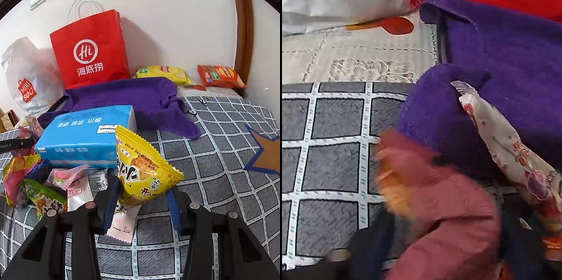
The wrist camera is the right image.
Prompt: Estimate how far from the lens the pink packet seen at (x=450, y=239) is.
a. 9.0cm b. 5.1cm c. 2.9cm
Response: a

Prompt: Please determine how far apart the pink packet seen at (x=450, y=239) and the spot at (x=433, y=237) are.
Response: 0.7cm

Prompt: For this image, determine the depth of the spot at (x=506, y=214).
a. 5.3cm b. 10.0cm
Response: b

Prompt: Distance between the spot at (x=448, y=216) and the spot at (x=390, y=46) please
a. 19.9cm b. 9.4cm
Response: a

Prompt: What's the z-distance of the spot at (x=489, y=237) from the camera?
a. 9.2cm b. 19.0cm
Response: a

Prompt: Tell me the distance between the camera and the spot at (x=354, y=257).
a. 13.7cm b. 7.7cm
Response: b

